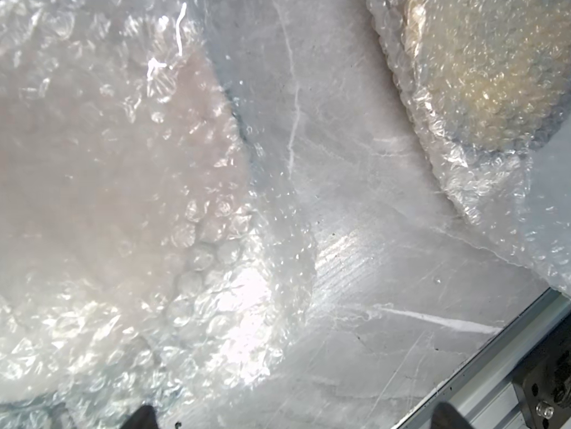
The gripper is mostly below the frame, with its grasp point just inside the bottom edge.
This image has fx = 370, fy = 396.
Exercise: find the lateral displacement from the fingertips to the bubble wrap sheet located at column 545, row 54. A rough figure will do. Reply in plain English.
=> Estimate: 6 in to the right.
how far in front of the tool tip is the bubble wrap sheet located at column 545, row 54, along the approach
A rough figure will do. Reply in plain English.
=> 8 in from the fingertips.
